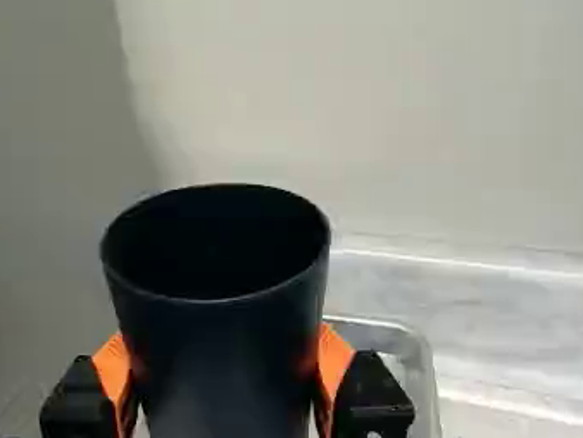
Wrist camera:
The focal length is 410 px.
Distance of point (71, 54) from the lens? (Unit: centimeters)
23.6 centimeters
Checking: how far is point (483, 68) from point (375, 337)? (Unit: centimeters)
21.6 centimeters
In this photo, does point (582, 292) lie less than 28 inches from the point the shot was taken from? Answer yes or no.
Yes
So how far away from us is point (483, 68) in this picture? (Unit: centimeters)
30.8 centimeters
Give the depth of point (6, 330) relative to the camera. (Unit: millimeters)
197 millimeters
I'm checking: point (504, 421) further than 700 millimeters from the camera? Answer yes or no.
No
